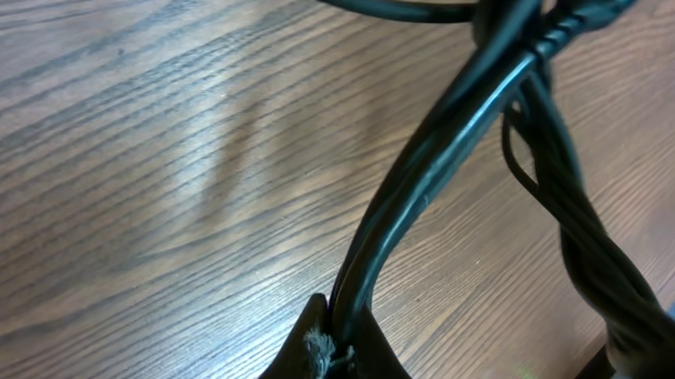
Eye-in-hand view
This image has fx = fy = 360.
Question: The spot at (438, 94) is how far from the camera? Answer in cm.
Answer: Maybe 28.0 cm.

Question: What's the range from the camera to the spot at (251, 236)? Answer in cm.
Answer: Maybe 22.4 cm.

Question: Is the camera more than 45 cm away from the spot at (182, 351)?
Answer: No.

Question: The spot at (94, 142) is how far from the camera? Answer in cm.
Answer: Its depth is about 18.1 cm.

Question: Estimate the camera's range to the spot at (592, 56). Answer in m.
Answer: Roughly 0.370 m.

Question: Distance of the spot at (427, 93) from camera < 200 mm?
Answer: No.

